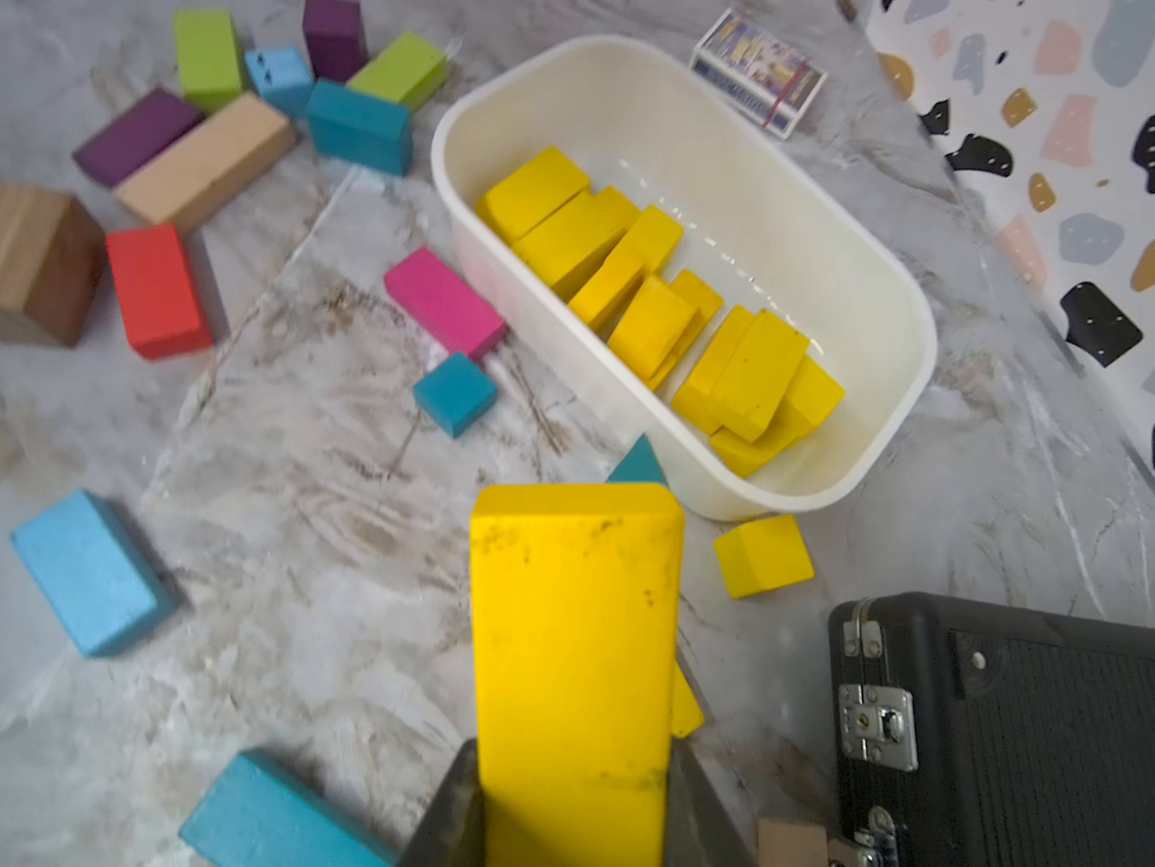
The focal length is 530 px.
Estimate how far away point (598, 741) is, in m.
0.079
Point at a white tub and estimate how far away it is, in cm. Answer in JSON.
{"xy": [605, 99], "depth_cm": 30.2}
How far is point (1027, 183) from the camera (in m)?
0.396
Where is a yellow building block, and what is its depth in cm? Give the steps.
Pixel: (573, 550)
Edges: (477, 712), (671, 712)
Size in the image = 671 - 477 = 194 px
Real size ≈ 2.9 cm
Distance = focal length * real size / size in the image = 530 * 2.9 / 194 = 7.9 cm
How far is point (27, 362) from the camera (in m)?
0.236
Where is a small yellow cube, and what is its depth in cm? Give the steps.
Pixel: (657, 315)
Edges: (625, 312), (673, 344)
Size in the image = sqrt((673 - 625)^2 + (344 - 312)^2) = 58 px
Real size ≈ 2.8 cm
Distance = focal length * real size / size in the image = 530 * 2.8 / 58 = 25.6 cm
